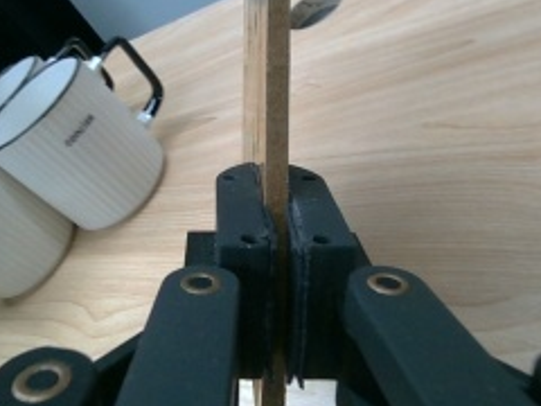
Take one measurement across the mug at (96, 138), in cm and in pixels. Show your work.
Actual size: about 11.8 cm
Opposite edges: (35, 77), (150, 192)
Apparent size = sqrt((150 - 35)^2 + (192 - 77)^2) = 163 px
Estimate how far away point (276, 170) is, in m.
0.088
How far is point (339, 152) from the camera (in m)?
0.269
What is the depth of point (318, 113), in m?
0.299
